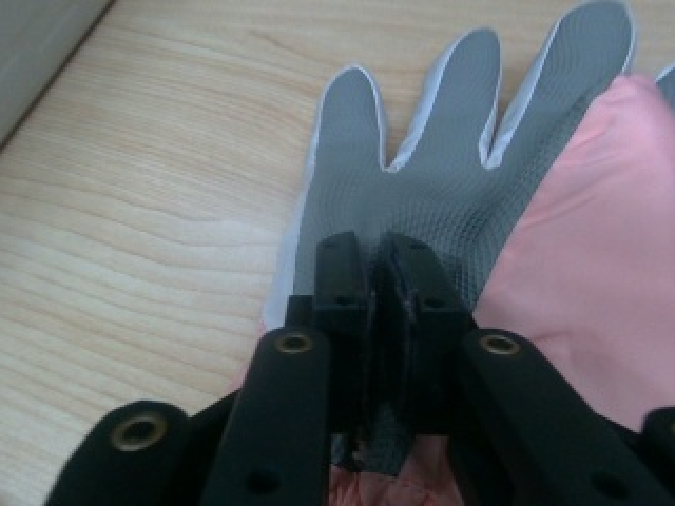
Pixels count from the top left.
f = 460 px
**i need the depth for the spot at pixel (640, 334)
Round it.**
10 cm.

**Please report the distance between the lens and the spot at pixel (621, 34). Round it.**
13 cm.

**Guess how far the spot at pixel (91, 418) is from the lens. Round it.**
14 cm.

